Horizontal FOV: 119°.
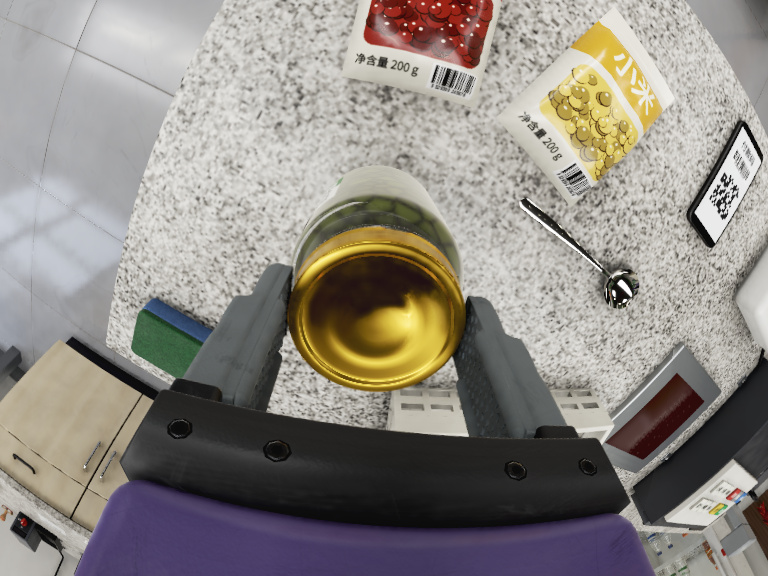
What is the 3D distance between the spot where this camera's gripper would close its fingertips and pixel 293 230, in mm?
191

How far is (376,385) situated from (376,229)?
66 millimetres

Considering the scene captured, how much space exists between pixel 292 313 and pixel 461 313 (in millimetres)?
64

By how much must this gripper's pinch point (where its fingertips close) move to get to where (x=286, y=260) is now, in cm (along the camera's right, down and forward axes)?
(-8.6, -3.4, 17.8)

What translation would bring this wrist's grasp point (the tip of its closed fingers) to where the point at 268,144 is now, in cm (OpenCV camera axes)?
(-9.3, -12.8, 13.0)

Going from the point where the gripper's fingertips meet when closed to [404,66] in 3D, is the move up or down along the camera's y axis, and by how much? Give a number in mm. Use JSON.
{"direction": "up", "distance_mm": 170}

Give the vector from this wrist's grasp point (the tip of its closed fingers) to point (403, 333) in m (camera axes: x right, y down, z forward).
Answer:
(0.011, 0.009, -0.010)

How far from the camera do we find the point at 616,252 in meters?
0.331

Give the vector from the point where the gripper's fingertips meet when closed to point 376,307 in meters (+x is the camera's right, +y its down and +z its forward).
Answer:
(0.000, -0.002, -0.016)

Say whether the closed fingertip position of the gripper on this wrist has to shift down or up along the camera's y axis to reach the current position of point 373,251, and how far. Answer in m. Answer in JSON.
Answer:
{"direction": "up", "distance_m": 0.022}

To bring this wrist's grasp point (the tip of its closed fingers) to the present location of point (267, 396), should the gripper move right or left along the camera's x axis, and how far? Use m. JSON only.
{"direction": "left", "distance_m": 0.034}

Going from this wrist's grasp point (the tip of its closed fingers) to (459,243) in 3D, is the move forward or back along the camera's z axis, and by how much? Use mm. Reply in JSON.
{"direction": "forward", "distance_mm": 173}

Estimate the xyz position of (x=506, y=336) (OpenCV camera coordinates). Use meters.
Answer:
(0.043, 0.017, 0.124)

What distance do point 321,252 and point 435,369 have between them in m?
0.067

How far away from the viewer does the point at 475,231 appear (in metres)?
0.321

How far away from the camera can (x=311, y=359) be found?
5.81 inches

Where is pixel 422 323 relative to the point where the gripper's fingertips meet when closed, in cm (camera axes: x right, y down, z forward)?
(1.8, 0.5, -1.1)

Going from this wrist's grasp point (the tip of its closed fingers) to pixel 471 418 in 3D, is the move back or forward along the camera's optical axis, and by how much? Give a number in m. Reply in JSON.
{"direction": "back", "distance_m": 0.036}

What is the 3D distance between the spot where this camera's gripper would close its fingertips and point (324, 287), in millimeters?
28

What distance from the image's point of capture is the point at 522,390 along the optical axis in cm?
9.8
